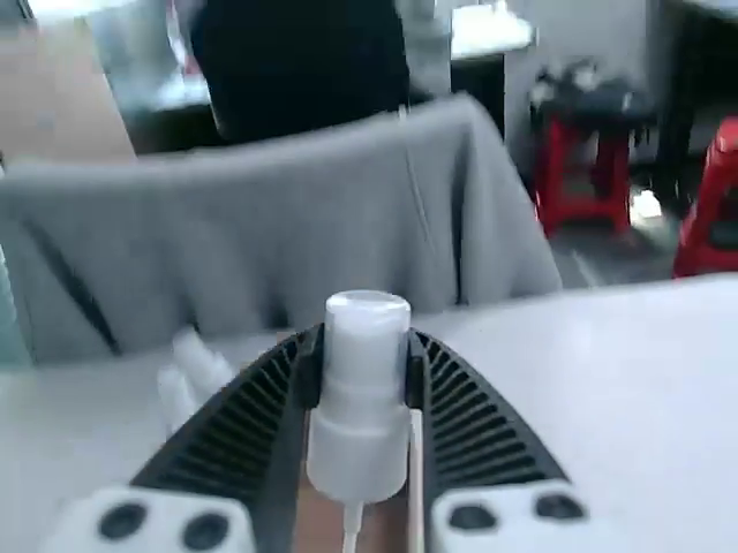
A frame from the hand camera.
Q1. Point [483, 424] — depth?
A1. 9.7 centimeters

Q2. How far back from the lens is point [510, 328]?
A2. 54.8 centimeters

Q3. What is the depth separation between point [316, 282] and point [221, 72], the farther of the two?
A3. 33.7 centimeters

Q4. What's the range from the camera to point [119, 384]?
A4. 53.5 centimeters

